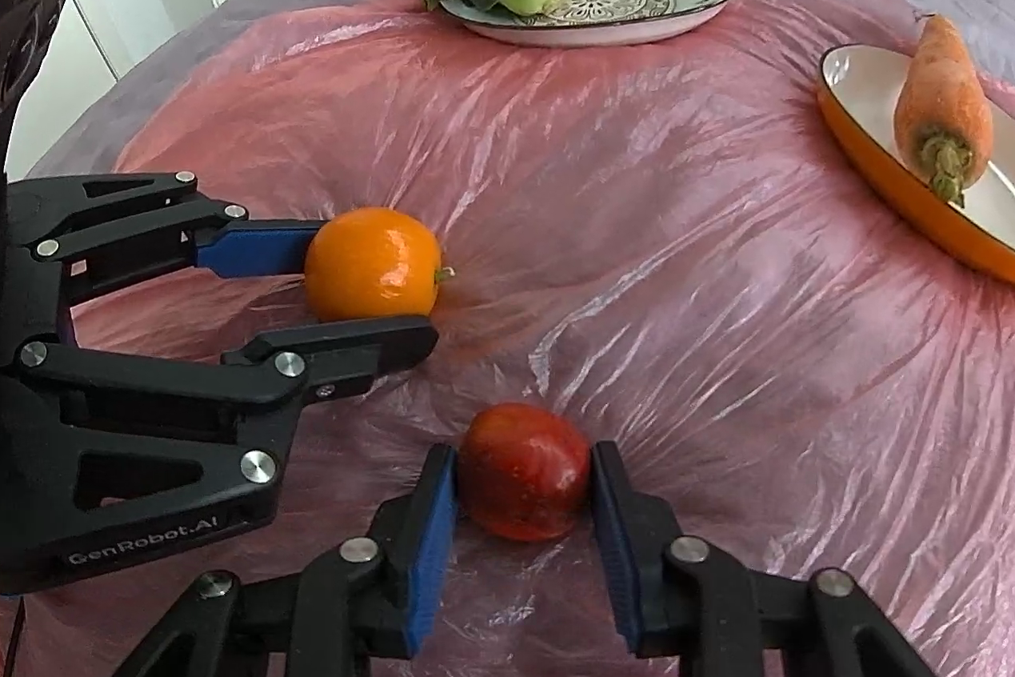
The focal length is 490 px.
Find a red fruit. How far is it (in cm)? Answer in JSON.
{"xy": [521, 458], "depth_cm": 10.1}
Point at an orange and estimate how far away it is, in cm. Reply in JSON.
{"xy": [374, 260], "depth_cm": 12.5}
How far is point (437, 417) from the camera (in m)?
0.126
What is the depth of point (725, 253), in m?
0.139
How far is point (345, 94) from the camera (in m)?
0.191
